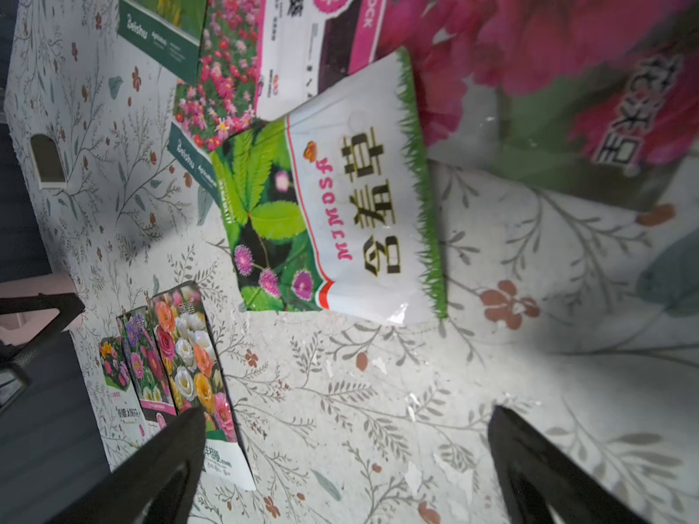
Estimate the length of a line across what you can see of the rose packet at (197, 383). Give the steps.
Real size ~ 16.9 cm
Edge pixels: (170, 289), (224, 477)
Size in the image = sqrt((224 - 170)**2 + (477 - 289)**2) = 196 px
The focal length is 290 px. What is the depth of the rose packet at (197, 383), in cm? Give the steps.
Depth = focal length * real size / size in the image = 290 * 16.9 / 196 = 25.0 cm
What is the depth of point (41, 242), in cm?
56.3
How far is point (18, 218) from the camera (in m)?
0.55
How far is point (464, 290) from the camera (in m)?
0.12
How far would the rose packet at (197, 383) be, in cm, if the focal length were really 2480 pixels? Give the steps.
Depth = focal length * real size / size in the image = 2480 * 16.9 / 196 = 213.8 cm
